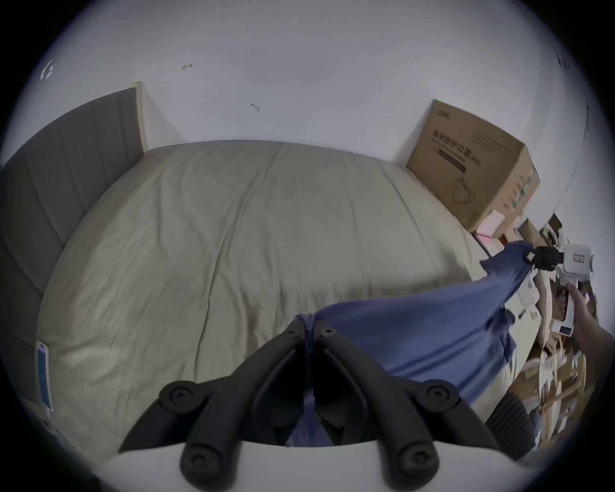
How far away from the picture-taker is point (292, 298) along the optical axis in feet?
0.904

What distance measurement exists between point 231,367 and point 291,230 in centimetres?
27.3

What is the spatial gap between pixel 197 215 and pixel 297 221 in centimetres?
22.8

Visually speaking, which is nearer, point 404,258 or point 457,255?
point 404,258

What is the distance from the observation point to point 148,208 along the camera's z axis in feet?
1.124

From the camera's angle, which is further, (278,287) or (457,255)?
(457,255)

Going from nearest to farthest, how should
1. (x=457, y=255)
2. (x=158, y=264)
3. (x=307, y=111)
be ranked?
(x=158, y=264)
(x=457, y=255)
(x=307, y=111)

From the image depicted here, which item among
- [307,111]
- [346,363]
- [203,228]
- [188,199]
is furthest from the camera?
[307,111]

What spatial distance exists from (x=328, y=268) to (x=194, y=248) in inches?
9.96

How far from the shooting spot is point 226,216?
14.54 inches

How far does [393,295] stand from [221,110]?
94.8 centimetres

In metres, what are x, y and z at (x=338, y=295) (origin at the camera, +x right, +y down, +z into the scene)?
(0.051, 0.080, 0.294)

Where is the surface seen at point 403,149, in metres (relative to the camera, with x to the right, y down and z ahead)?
(0.578, -0.592, 0.903)

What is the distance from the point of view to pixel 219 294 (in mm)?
253

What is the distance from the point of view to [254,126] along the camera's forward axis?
710 millimetres

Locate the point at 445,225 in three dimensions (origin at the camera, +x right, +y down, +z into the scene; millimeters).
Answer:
(528, -83, 569)

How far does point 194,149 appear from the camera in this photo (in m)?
0.615

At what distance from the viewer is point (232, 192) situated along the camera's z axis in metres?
0.433

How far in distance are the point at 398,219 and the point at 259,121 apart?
0.729 metres

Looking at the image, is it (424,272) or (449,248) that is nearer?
(424,272)

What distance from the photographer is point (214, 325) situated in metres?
0.221

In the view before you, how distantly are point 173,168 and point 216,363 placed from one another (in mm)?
633

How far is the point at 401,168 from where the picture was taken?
3.040ft
